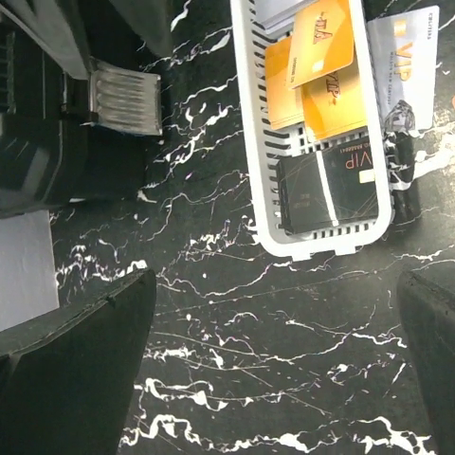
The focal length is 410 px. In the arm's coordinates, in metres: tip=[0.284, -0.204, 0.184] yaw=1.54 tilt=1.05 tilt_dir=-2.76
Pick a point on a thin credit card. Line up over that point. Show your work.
Thin credit card: pixel (322, 38)
Going straight down, the gripper lands at: (413, 264)
Error right in the image ~ -0.054 m
Error up in the image ~ 0.163 m
Image right, in the arm's axes = (cos(yaw), sin(yaw)) = (cos(1.54), sin(1.54)) = (0.031, 1.000)
Image up, in the arm's axes = (-sin(yaw), cos(yaw)) = (-1.000, 0.031)
Move = error right * image right + error up * image up = -0.054 * (0.031, 1.000) + 0.163 * (-1.000, 0.031) = (-0.165, -0.049) m
Goal = tip + move = (0.284, -0.204) + (-0.165, -0.049) = (0.119, -0.253) m
Distance to move = sqrt((-0.165)**2 + (-0.049)**2) = 0.172 m
Lined up to begin with (within 0.02 m)? 0.172 >= 0.02, so no
